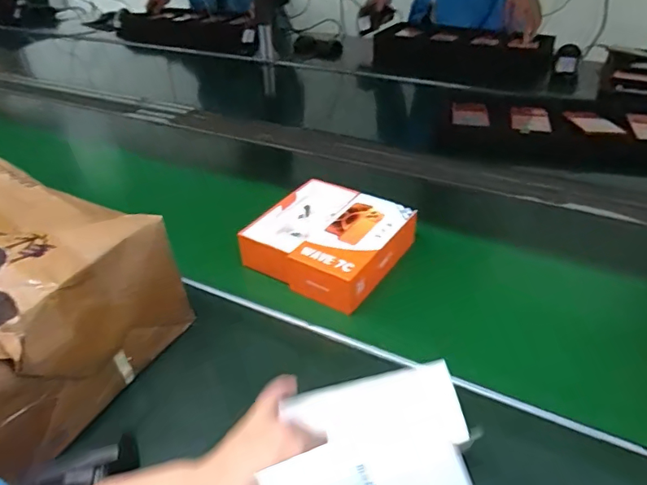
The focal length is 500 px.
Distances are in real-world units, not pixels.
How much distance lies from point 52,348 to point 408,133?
143.2cm

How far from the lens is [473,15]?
5.064 feet

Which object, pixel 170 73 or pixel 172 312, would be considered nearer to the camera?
pixel 172 312

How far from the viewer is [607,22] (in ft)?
4.179

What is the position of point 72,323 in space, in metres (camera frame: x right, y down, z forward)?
(-0.226, 0.073, 0.448)

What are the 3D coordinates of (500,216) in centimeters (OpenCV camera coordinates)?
(31.1, -4.5, 87.1)

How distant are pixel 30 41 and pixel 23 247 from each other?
81.28 inches

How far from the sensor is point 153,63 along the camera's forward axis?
6.924ft

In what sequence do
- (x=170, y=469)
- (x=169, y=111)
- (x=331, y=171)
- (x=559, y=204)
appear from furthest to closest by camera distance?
(x=169, y=111) → (x=331, y=171) → (x=559, y=204) → (x=170, y=469)

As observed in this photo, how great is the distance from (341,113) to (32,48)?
1.380 metres

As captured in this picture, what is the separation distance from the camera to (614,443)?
1.493 ft

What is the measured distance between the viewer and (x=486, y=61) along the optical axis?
1447mm

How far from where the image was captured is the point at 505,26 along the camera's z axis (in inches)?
58.11

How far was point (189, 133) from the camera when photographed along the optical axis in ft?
3.629

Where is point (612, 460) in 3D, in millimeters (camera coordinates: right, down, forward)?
(253, 191, 434)

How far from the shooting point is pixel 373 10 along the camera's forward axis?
5.132ft

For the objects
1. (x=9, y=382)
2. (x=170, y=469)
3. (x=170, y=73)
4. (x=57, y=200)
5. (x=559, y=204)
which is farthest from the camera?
(x=170, y=73)

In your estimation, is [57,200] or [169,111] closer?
[57,200]

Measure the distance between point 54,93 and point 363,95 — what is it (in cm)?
96.4

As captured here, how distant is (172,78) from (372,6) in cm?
102.6

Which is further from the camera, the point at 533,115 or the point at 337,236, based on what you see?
the point at 533,115

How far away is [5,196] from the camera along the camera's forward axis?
21.13 inches

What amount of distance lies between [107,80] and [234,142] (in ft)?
4.641
